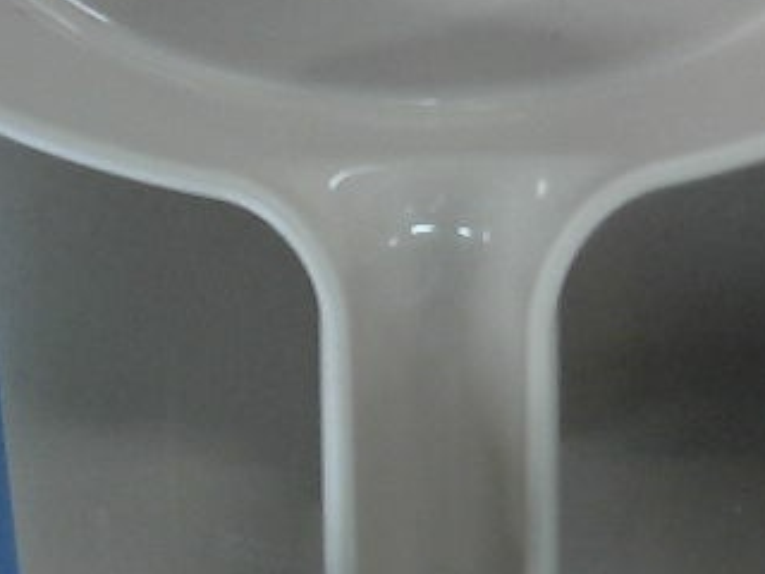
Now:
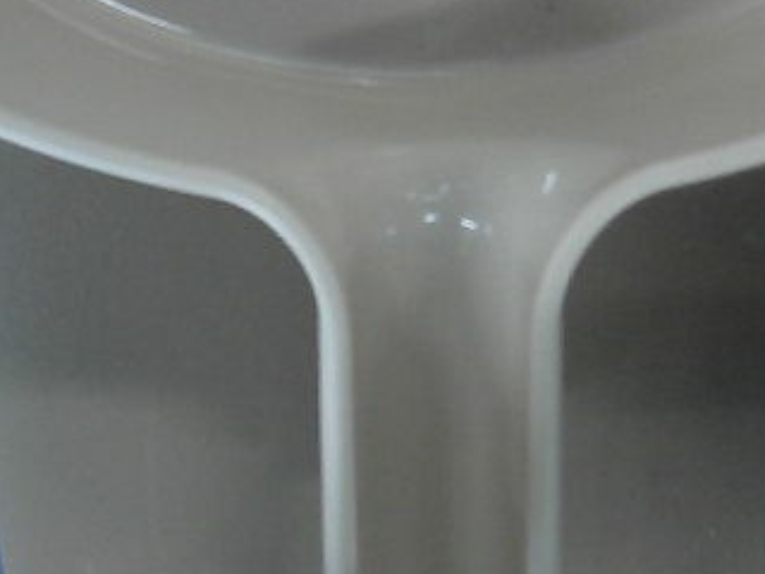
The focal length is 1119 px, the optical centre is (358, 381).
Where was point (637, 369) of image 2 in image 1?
[664, 349]
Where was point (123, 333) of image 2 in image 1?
[156, 299]
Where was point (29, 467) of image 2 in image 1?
[57, 433]
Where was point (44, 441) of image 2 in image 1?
[73, 407]
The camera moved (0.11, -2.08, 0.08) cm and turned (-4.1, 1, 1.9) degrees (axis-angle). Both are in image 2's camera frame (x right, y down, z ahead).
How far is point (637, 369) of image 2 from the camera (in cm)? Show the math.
Match in image 1: (664, 349)
Lens distortion: small
Without the rotation = (664, 349) rotated by (4.1, -1, -1.9) degrees = (642, 259)
Disparity in y = 259 - 369 = -110 px
Pixels from centre = 259 - 381 = -122 px
Depth = (focal length * move down - pixels from centre * move ahead) / disparity = (1119 * (-2.08) - (-122) * 0.08) / (-110) = (-2327.52 - (-9.76)) / (-110) = -2317.76 / (-110) = 21.1 cm
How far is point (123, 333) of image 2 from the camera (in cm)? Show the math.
Match in image 1: (156, 299)
Lens distortion: small
Without the rotation = (156, 299) rotated by (4.1, -1, -1.9) degrees = (130, 225)
Disparity in y = 225 - 333 = -108 px
Pixels from centre = 225 - 381 = -156 px
Depth = (focal length * move down - pixels from centre * move ahead) / disparity = (1119 * (-2.08) - (-156) * 0.08) / (-108) = (-2327.52 - (-12.48)) / (-108) = -2315.04 / (-108) = 21.4 cm
